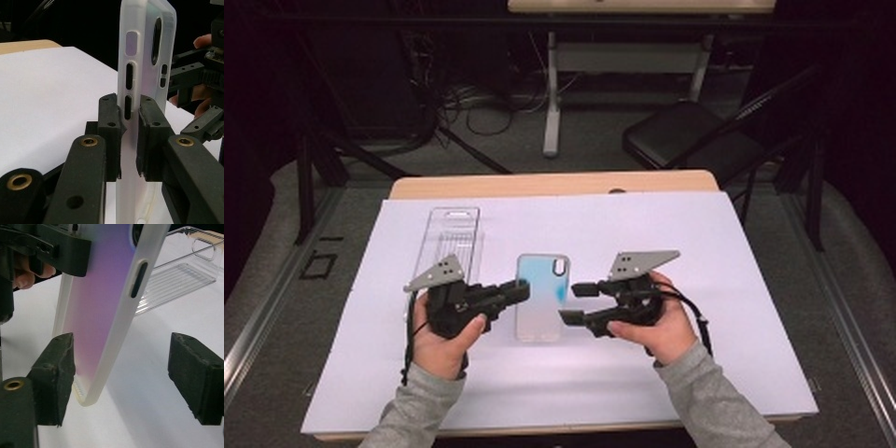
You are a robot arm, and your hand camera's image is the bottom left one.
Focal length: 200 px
How far is the spot at pixel (183,340) from me, looking through this camera? [inches] Tell me briefly.
That's 3.6 inches.
Tell me the distance from the viewpoint to the spot at pixel (183,389). [inches] Tell me briefly.
It's roughly 3.5 inches from the lens.
What's the range from the camera to the spot at pixel (66,432)? [inches] Tell me briefly.
That's 8.7 inches.
Estimate the camera's range to the spot at pixel (151,416). [inches] Tell me briefly.
That's 8.6 inches.
What is the distance between the camera and the spot at pixel (113,372)? [inches] Tell me briefly.
Roughly 10.5 inches from the viewpoint.
Order the spot at pixel (69,313) and the spot at pixel (141,333) by distance to the camera: which is closest? Tell me briefly.
It looks like the spot at pixel (69,313) is nearer.
Checking: how far is the spot at pixel (151,416) from the spot at pixel (183,389)? [inches] Tell me briefly.
Best guess: 5.7 inches.
How far off is the spot at pixel (113,372) from the spot at pixel (141,333)? [inches] Tell me briefly.
3.1 inches
